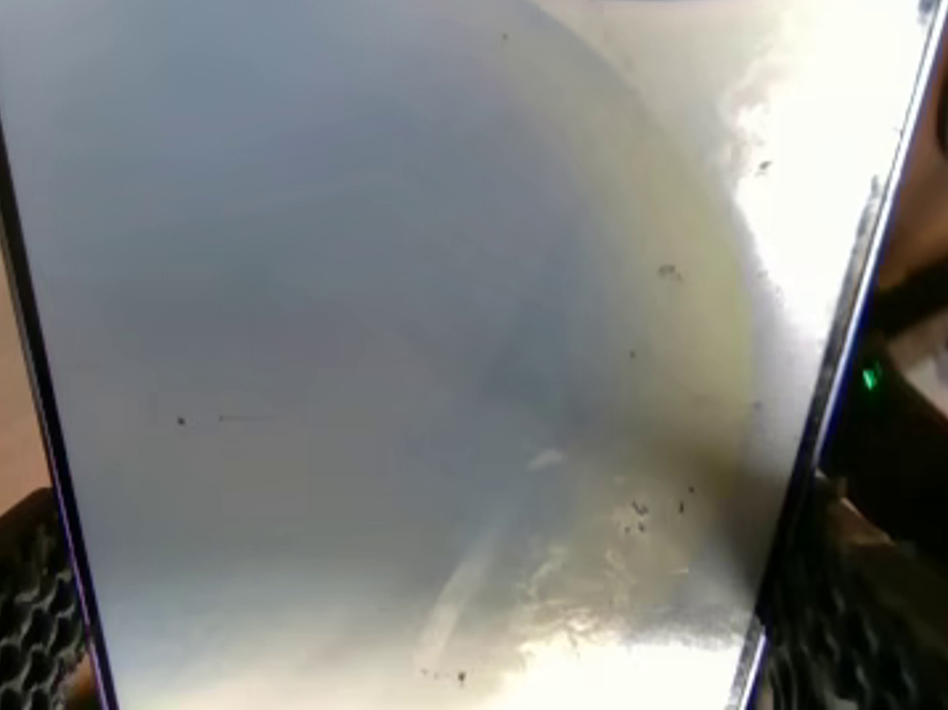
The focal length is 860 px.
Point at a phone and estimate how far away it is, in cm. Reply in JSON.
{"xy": [448, 33], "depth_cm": 6.7}
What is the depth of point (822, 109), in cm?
7.1
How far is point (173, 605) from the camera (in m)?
0.094
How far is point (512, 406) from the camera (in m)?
0.083
